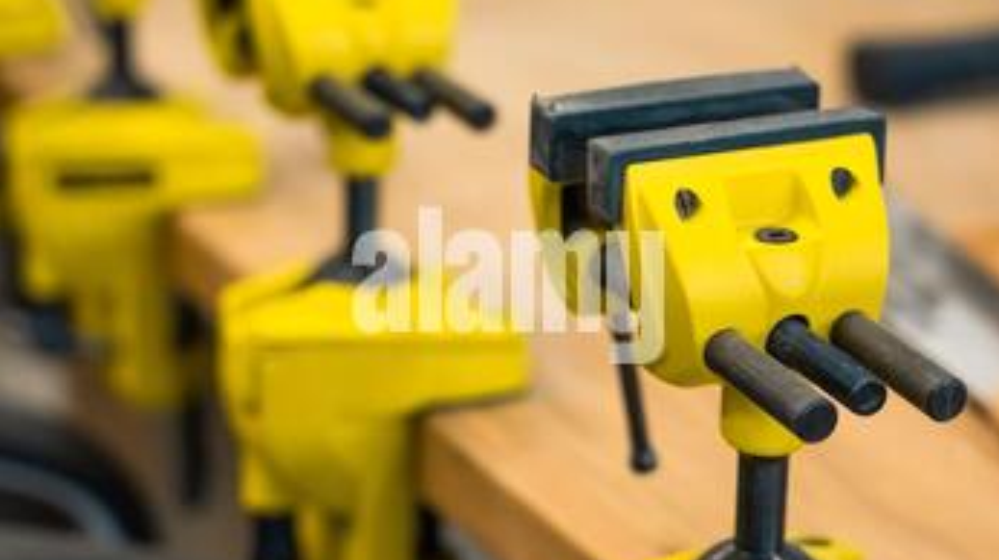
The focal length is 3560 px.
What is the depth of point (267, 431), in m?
1.05
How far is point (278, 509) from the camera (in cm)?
110.1
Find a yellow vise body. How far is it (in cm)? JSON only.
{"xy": [740, 269], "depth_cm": 82.0}
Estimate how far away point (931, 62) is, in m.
1.34
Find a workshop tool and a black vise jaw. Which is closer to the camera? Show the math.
Workshop tool: pixel (362, 304), depth ≈ 104.7 cm
Black vise jaw: pixel (651, 114), depth ≈ 86.0 cm
Compare the depths: 86.0 < 104.7
Closer to the camera: black vise jaw
